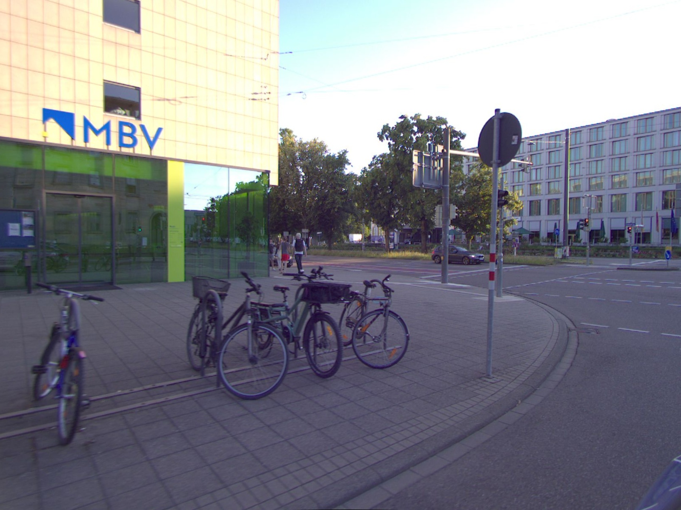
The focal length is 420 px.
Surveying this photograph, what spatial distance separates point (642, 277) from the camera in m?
18.2

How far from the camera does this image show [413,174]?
16938mm

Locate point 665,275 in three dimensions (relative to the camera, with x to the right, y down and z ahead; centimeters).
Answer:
(1494, 91, 1921)

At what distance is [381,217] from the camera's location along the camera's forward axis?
5513 centimetres

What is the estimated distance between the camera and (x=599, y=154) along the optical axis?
76004 mm

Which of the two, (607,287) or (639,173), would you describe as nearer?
(607,287)

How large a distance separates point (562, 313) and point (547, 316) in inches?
45.4

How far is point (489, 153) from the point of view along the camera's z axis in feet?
15.7

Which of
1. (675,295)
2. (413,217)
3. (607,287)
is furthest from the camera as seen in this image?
(413,217)

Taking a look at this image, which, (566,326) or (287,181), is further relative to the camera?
(287,181)

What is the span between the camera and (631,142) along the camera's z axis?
2833 inches

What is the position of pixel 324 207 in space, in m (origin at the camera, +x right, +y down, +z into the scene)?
(-2.52, -7.00, 64.72)

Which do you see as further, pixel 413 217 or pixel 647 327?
pixel 413 217

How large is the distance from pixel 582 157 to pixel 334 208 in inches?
1928

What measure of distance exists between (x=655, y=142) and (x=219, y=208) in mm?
78465

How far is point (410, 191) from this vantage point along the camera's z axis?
164ft

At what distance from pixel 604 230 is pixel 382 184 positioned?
150 ft

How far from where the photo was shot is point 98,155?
1229cm

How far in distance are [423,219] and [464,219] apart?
23.5ft

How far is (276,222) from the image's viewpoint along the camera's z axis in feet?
252

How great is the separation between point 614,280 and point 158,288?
689 inches

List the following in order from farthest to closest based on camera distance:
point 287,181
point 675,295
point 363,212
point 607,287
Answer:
point 287,181 → point 363,212 → point 607,287 → point 675,295

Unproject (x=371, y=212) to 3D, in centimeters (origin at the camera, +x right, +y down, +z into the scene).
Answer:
(408, -548, 5580)
